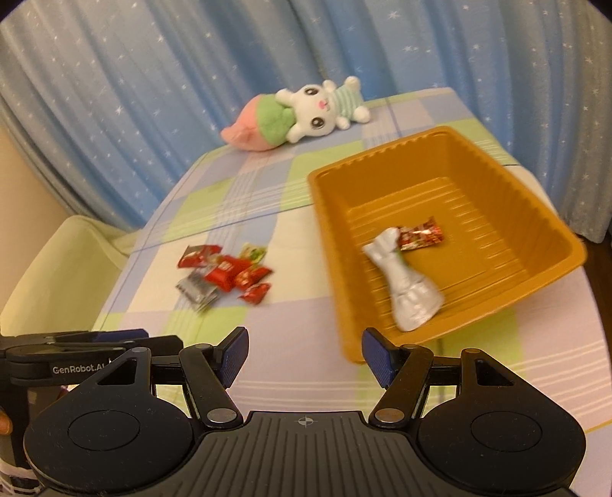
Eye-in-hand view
[request] Would you say the point at column 70, row 310 or the small red foil candy at column 420, row 237 is farther from the camera? Reply in plain English.
[reply] The point at column 70, row 310, it's more distant.
[request] need distance the point at column 179, row 392 to the small red foil candy at column 420, row 237
Give it in cm. Reply in plain English.
[reply] Approximately 32 cm.
[request] So how far is the point at column 214, row 78 from the orange tray at column 536, row 213? Give it in cm. Reply in plain English.
[reply] Straight line: 88 cm.
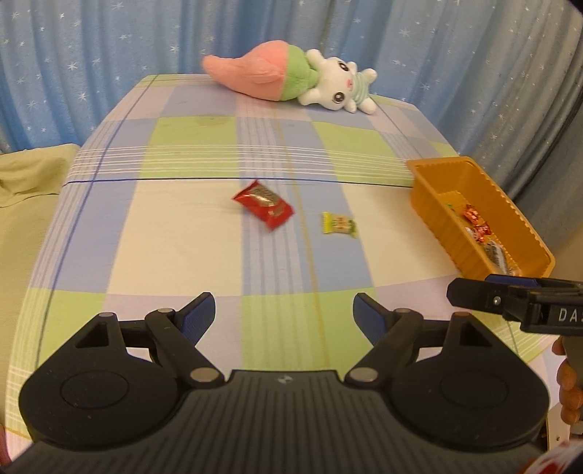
[request] Would you say the checked worktop at column 182, row 233 or the point at column 288, row 127 is farther from the camera? Reply in plain English.
[reply] The point at column 288, row 127, it's more distant.
[request] need distance the checked worktop at column 182, row 233 to the red snack at column 263, row 204
Give it in cm. Reply in plain English.
[reply] Approximately 10 cm.
[request] So how far is the point at column 288, row 127 from the yellow snack at column 339, row 224? Give it in cm. Reply in plain English.
[reply] Straight line: 24 cm.
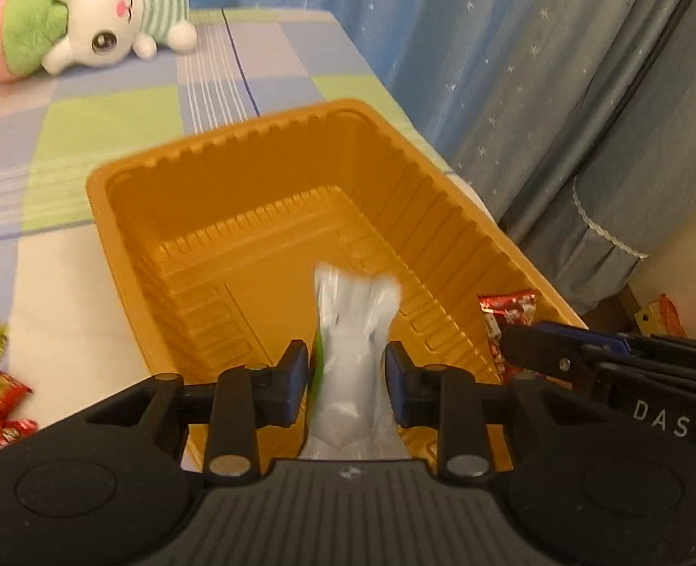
[request] Would you say the orange tray at column 229, row 212 or the silvery packet at column 353, row 341 is farther from the camera? Reply in plain English.
[reply] The orange tray, it's more distant.
[request] need distance the orange tray at column 229, row 212 to the silvery packet at column 353, row 341
Give it in cm. Reply in plain English.
[reply] Approximately 17 cm.
[request] So how far is the point at column 645, row 126 from the point at column 104, row 307? Give it in cm. Reply in plain English.
[reply] Straight line: 116 cm.
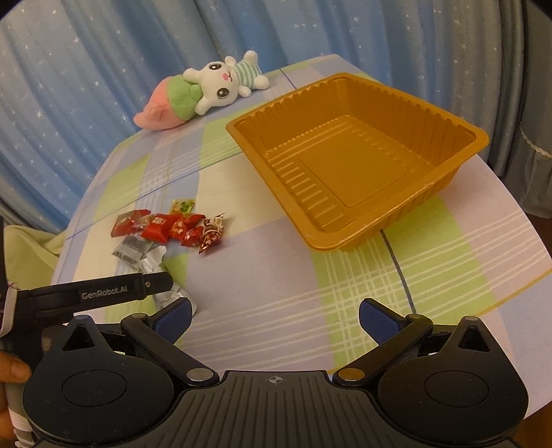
[request] Would you say the tray at column 345, row 165 or the point at column 366, row 210 is farther from the camera? Reply in plain English.
[reply] The tray at column 345, row 165, it's more distant.
[request] need distance the point at column 410, row 46 to the tray at column 345, row 165
Give it in cm. Reply in plain English.
[reply] Approximately 71 cm.
[request] So how far is the snacks at column 169, row 227 from the point at column 450, row 297? Give it in cm. Reply in plain English.
[reply] Straight line: 33 cm.
